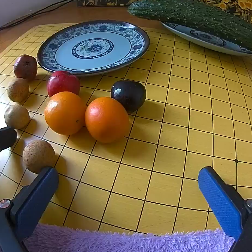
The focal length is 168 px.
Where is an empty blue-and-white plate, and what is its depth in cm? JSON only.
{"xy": [93, 47], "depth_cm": 20.6}
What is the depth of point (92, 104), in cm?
11.5
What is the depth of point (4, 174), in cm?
10.6
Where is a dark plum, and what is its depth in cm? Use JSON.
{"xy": [129, 95], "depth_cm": 12.8}
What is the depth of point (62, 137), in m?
0.130
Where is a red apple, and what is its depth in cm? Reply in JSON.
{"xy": [63, 82], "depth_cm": 13.6}
